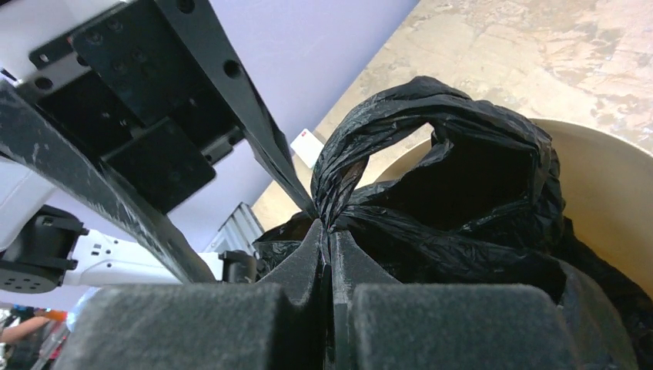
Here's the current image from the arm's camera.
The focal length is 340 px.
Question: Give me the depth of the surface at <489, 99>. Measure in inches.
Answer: Approximately 21.7 in.

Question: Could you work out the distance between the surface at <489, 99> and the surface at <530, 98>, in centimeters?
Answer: Approximately 6.3 cm.

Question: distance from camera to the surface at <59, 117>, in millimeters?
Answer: Approximately 157 mm.

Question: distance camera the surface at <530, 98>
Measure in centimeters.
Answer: Approximately 50.7 cm.

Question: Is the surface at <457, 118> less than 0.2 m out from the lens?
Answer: Yes.

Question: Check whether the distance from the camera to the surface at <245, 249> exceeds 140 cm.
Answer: No.

